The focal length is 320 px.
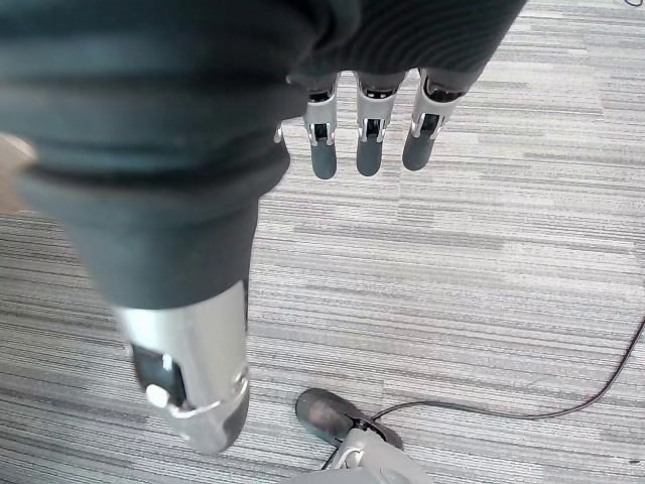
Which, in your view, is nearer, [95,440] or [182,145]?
[182,145]

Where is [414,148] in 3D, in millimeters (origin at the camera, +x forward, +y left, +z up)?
(169, -57, 57)

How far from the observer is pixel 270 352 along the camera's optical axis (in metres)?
0.522

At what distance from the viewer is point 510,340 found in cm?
49.2

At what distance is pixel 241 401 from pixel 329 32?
87mm

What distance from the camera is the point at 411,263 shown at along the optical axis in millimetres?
546

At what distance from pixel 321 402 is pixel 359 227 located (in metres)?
0.301

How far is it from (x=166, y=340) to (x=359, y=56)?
8.1cm

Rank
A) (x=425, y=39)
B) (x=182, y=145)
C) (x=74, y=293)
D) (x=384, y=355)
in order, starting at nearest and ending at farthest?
(x=182, y=145) < (x=425, y=39) < (x=384, y=355) < (x=74, y=293)

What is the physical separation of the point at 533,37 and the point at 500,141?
0.306 metres

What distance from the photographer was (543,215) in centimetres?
55.4

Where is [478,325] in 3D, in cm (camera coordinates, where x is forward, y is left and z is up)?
(50.3, -26.9, -10.7)

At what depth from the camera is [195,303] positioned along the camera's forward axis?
0.203ft

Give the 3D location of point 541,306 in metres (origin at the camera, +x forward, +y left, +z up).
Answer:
(0.504, -0.370, -0.077)

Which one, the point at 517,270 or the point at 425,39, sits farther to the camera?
the point at 517,270

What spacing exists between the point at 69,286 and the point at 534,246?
2.731 feet

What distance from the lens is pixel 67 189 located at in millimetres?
49

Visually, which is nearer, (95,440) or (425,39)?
(425,39)

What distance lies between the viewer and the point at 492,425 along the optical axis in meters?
0.459

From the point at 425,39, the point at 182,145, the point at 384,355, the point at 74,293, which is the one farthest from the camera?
the point at 74,293

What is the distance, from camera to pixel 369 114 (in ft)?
0.501

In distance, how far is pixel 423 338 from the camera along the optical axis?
0.503 metres

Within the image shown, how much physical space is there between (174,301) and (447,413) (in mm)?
518
